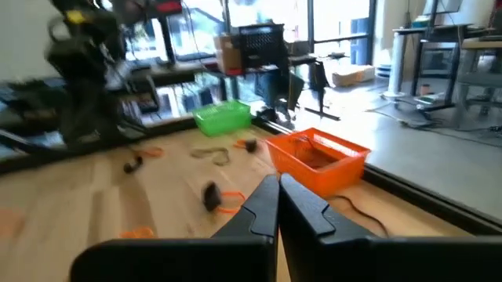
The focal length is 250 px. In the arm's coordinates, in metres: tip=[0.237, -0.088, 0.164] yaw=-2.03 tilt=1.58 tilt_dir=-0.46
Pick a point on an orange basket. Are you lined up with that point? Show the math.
Orange basket: at (318, 159)
Going straight down, the gripper lands: below the picture
Error right in the picture ≈ 0.091 m
Error up in the picture ≈ 0.350 m
Picture right, in the arm's axes = (cos(yaw), sin(yaw)) = (cos(-2.03), sin(-2.03)) = (-0.443, -0.896)
Picture up, in the arm's axes = (-sin(yaw), cos(yaw)) = (0.896, -0.443)
Move = error right * picture right + error up * picture up = 0.091 * (-0.443, -0.896) + 0.350 * (0.896, -0.443) = (0.273, -0.237) m
New position = tip + move = (0.237, -0.088) + (0.273, -0.237) = (0.510, -0.325) m
Distance to move = sqrt(0.273^2 + (-0.237)^2) = 0.362 m
Lined up (within 0.02 m)? 0.362 >= 0.02, so no
